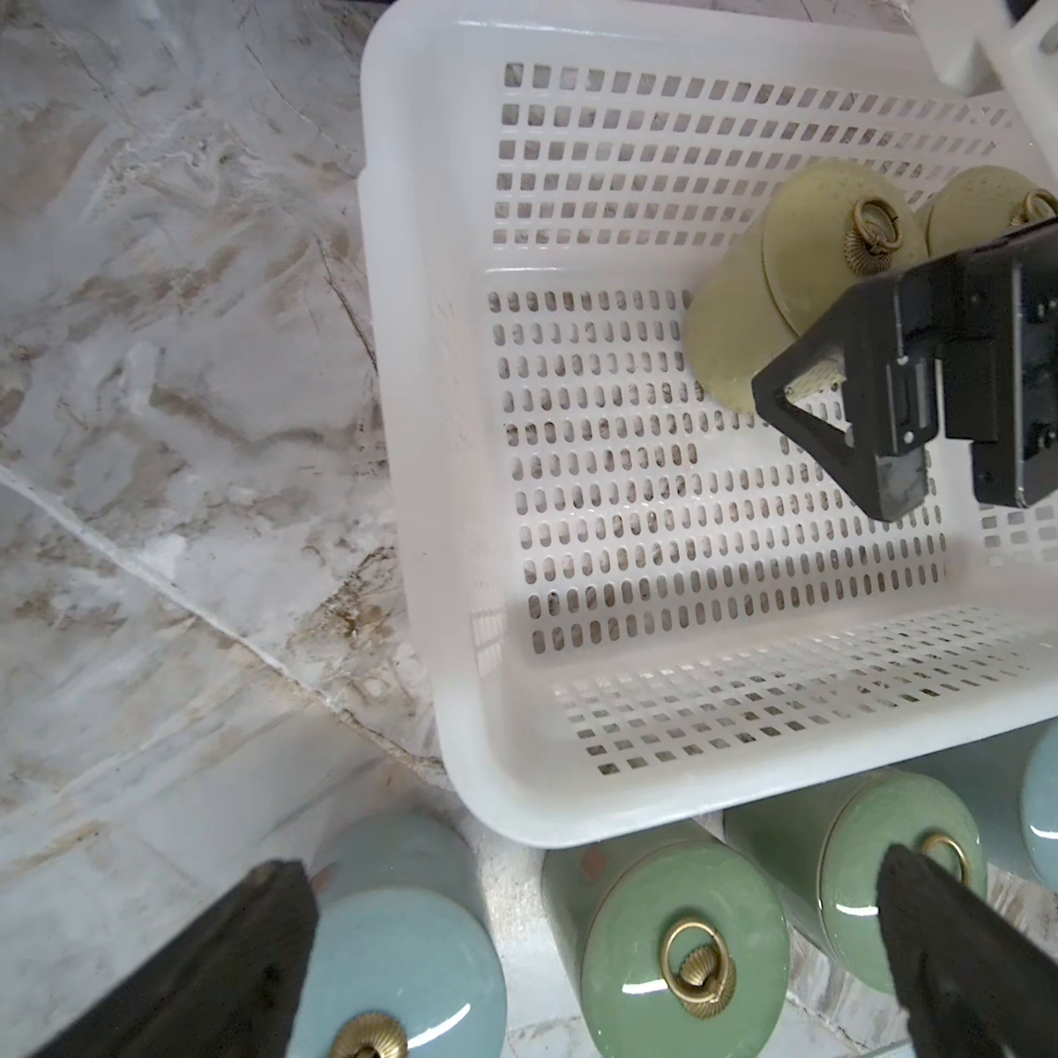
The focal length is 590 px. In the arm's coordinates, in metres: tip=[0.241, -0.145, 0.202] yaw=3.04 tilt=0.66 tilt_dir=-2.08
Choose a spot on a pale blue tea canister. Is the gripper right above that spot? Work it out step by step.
Pale blue tea canister: pixel (403, 989)
Going straight down, the gripper lands at: (512, 765)
Error right in the picture ≈ -0.030 m
Error up in the picture ≈ -0.061 m
Picture right, in the arm's axes = (cos(yaw), sin(yaw)) = (cos(3.04), sin(3.04)) = (-0.995, 0.101)
Picture up, in the arm's axes = (-sin(yaw), cos(yaw)) = (-0.101, -0.995)
Move = error right × picture right + error up × picture up = -0.030 × (-0.995, 0.101) + (-0.061) × (-0.101, -0.995) = (0.036, 0.058) m
New position = tip + move = (0.241, -0.145) + (0.036, 0.058) = (0.277, -0.087) m
Distance to move = √(0.036² + 0.058²) = 0.068 m
Lined up (within 0.02 m)? 0.068 ≥ 0.02, so no
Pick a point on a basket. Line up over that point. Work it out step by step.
Basket: pixel (685, 641)
Going straight down, the gripper lands at: (512, 765)
Error right in the picture ≈ 0.103 m
Error up in the picture ≈ 0.033 m
Picture right, in the arm's axes = (cos(yaw), sin(yaw)) = (cos(3.04), sin(3.04)) = (-0.995, 0.101)
Picture up, in the arm's axes = (-sin(yaw), cos(yaw)) = (-0.101, -0.995)
Move = error right × picture right + error up × picture up = 0.103 × (-0.995, 0.101) + 0.033 × (-0.101, -0.995) = (-0.106, -0.022) m
New position = tip + move = (0.241, -0.145) + (-0.106, -0.022) = (0.135, -0.167) m
Distance to move = √((-0.106)² + (-0.022)²) = 0.108 m
Lined up before the move (within 0.02 m)? 0.108 ≥ 0.02, so no
